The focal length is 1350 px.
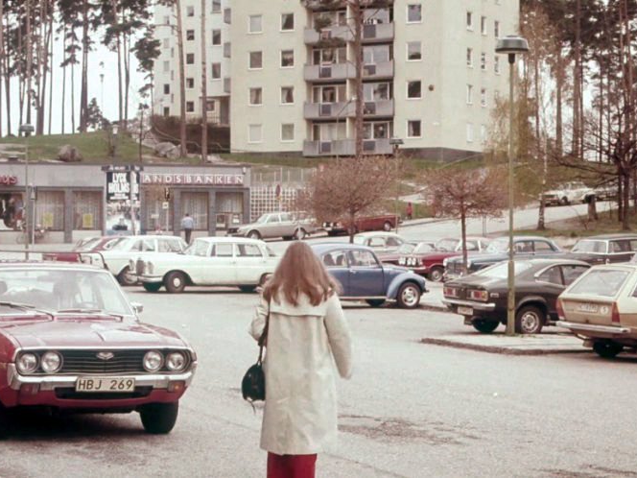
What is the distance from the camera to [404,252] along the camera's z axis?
46.3 m

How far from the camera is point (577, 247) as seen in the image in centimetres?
4236

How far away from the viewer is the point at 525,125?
68311mm

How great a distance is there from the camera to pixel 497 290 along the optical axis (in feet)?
83.5

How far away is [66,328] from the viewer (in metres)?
11.7

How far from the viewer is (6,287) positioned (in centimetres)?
1269

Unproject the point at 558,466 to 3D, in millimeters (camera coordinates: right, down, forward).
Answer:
(1927, 1827, 10824)

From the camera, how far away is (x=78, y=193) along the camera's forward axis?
257 feet

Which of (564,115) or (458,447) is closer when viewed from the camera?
(458,447)

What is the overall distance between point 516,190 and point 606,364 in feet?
147

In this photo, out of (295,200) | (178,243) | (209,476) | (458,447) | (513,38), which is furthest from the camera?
(295,200)

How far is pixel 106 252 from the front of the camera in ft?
131

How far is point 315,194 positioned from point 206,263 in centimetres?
1835

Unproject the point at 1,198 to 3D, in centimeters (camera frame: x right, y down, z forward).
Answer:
(-1821, -234, 7733)

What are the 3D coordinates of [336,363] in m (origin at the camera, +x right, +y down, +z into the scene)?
(0.10, 0.69, 7.50)

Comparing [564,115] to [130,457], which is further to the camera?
[564,115]

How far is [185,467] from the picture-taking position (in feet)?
33.5

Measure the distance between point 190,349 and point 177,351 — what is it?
124 mm

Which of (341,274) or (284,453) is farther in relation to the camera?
(341,274)

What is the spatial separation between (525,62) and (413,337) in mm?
48243

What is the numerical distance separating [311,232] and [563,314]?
166 ft

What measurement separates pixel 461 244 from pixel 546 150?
69.4 ft

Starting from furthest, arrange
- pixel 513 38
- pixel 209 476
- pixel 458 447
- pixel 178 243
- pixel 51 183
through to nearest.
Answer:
pixel 51 183 → pixel 178 243 → pixel 513 38 → pixel 458 447 → pixel 209 476
